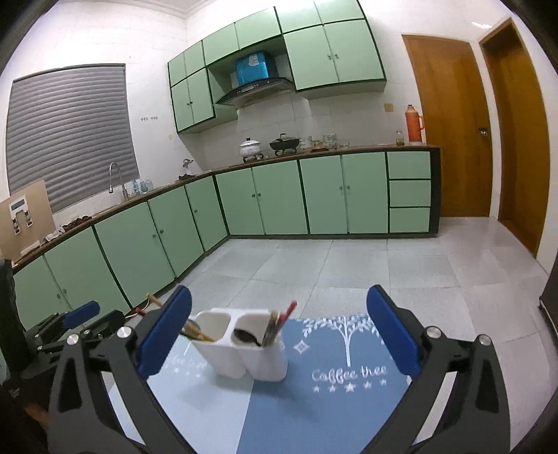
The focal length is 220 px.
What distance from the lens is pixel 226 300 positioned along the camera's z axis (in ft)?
4.471

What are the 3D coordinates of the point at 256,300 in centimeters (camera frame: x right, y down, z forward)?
(-15.1, 46.4, 132.4)

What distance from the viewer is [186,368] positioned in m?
0.346

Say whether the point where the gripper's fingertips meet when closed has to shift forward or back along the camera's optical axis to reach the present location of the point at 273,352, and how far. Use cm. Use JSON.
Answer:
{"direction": "forward", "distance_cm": 14.4}

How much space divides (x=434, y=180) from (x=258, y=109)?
1.985m

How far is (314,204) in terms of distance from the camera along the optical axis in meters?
1.866

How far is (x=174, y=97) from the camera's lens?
6.710ft

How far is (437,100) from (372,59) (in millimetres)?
862

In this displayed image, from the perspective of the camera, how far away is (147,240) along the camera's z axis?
4.617ft

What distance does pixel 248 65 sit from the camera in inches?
68.41

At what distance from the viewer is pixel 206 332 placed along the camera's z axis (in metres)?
0.336

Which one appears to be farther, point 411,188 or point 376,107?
point 376,107

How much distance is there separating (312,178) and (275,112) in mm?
1013

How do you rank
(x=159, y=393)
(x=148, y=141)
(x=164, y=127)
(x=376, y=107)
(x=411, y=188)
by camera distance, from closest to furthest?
(x=159, y=393) < (x=411, y=188) < (x=376, y=107) < (x=148, y=141) < (x=164, y=127)

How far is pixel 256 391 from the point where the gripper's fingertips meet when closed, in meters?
0.300

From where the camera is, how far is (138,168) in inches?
71.30

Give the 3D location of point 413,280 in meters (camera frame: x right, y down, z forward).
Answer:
(0.859, 0.337, 1.152)

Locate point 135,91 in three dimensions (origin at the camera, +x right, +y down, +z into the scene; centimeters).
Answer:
(-160.4, -151.3, 159.5)

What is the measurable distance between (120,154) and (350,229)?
233.9 cm

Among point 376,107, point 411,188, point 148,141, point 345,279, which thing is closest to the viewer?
point 345,279

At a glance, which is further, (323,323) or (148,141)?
(148,141)

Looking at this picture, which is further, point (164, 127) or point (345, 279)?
point (164, 127)

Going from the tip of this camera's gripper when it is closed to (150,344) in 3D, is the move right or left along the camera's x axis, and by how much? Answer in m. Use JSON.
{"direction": "left", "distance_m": 0.055}

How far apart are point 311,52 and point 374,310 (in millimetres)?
2017

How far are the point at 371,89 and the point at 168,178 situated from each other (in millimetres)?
2352

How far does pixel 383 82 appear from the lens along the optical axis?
133.0cm

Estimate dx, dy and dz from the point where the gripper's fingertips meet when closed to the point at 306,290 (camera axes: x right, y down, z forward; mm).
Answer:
(170, 361, 1211)
